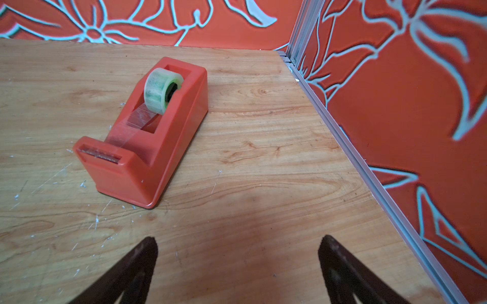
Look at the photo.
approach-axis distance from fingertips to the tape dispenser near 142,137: 7.9 centimeters
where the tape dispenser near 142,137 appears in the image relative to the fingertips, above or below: above
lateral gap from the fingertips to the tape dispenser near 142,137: left by 8.8 centimeters
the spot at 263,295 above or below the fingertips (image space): below
